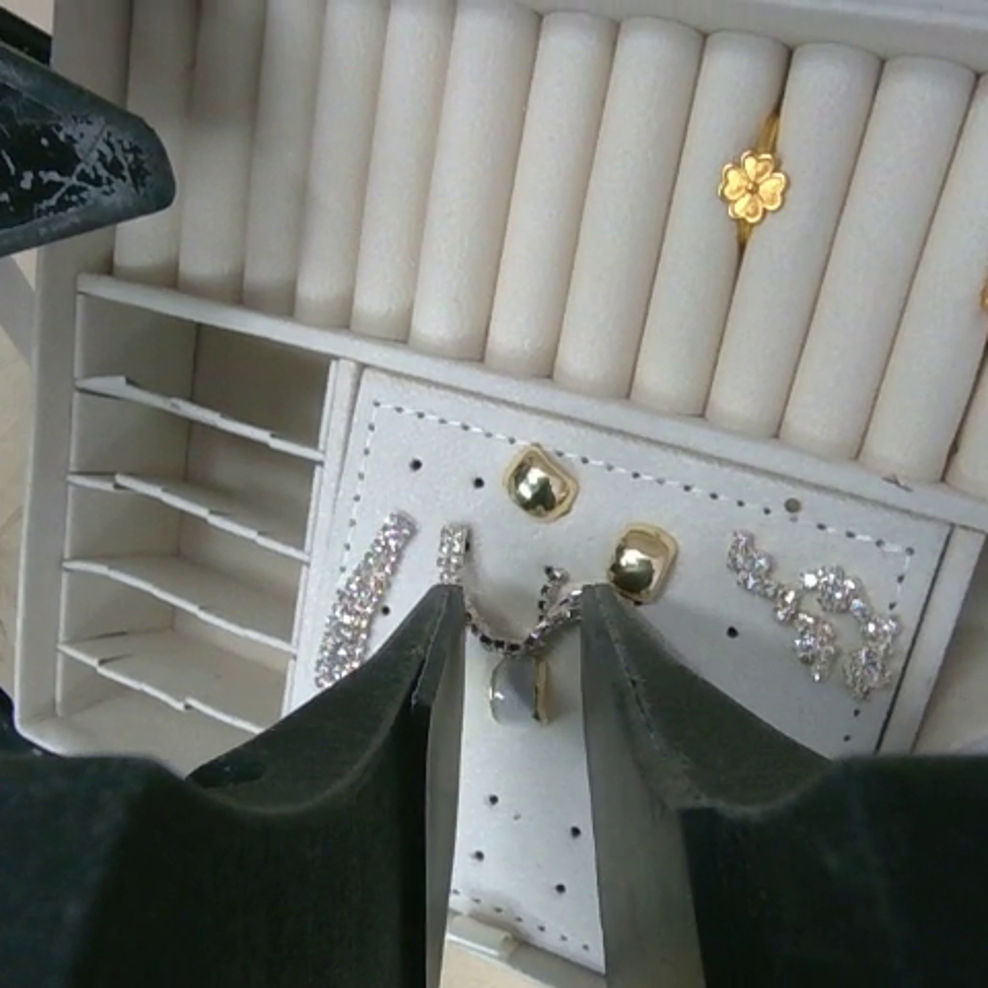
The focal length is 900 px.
Is moving the gripper left a move away from the small sparkling silvery strip at (826, 587)?
yes
Horizontally, relative to the gold stud at (536, 482), is the small sparkling silvery strip at (826, 587) left or right in the picture?
right
fingertips short of the gold stud at (536, 482) after moving the gripper 37 millimetres forward?
no
